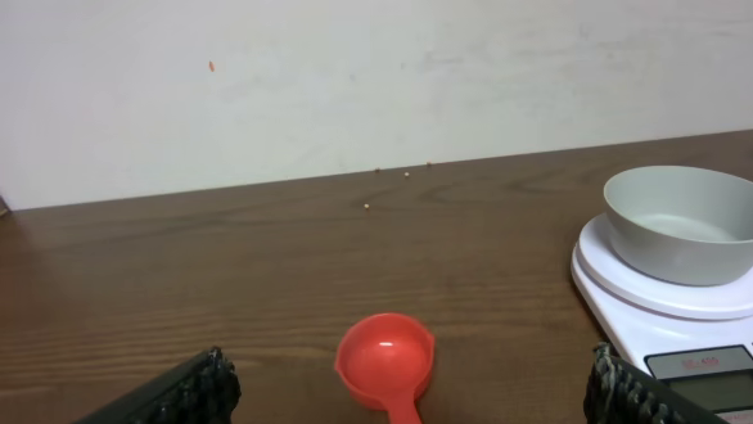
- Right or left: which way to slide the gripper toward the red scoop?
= left
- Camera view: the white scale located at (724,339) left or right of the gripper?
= right
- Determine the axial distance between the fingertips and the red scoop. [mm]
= 156
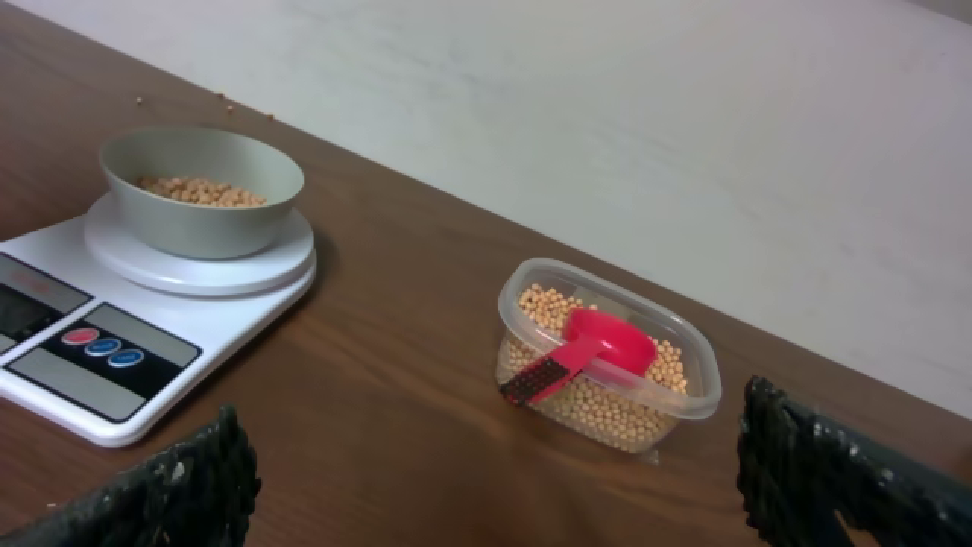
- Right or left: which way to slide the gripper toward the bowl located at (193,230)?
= left
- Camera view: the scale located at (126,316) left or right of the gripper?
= left
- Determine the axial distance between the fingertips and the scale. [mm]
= 168
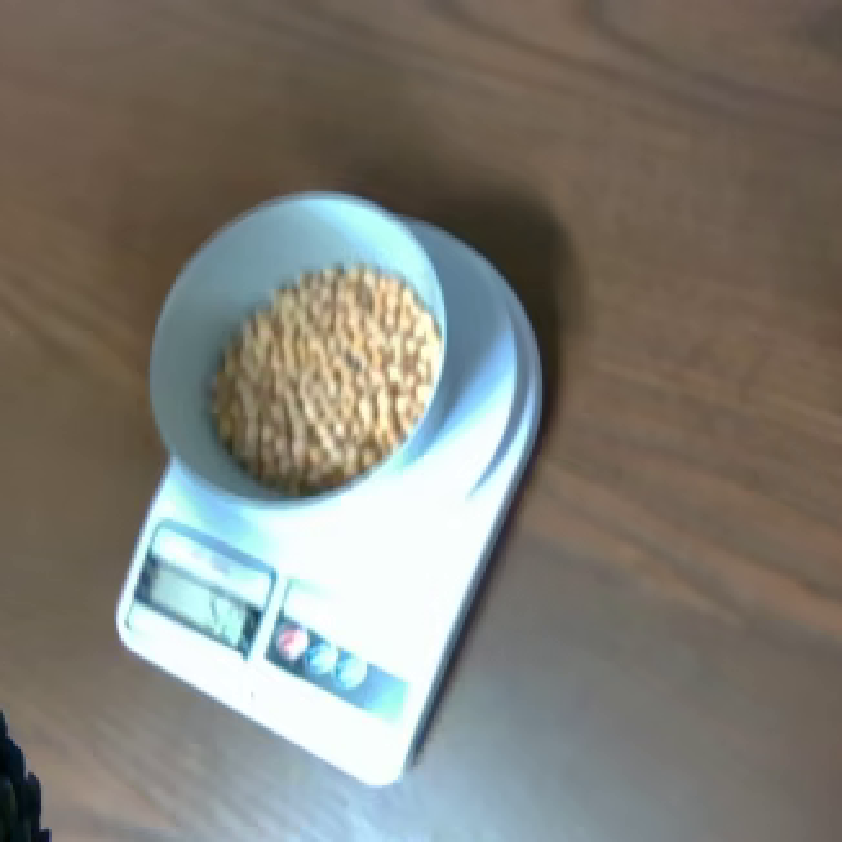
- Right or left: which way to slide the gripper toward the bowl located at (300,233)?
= left
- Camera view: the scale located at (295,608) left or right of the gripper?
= left
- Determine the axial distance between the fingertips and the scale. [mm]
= 225
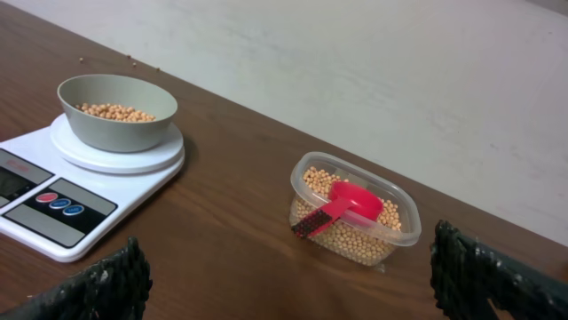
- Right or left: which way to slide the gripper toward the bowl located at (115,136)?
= left
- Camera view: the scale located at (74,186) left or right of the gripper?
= left
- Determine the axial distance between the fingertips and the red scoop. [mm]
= 207
